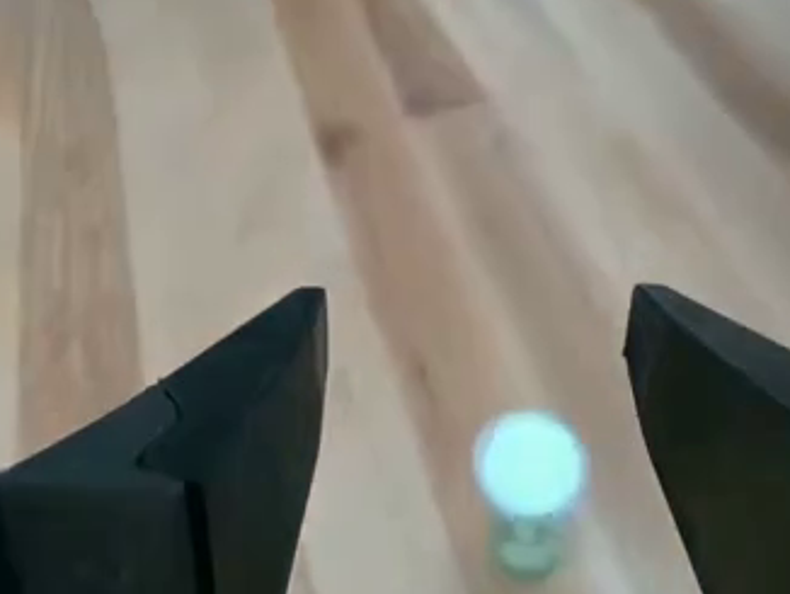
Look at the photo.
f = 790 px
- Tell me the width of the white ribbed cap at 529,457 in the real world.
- It's about 2.6 centimeters across.
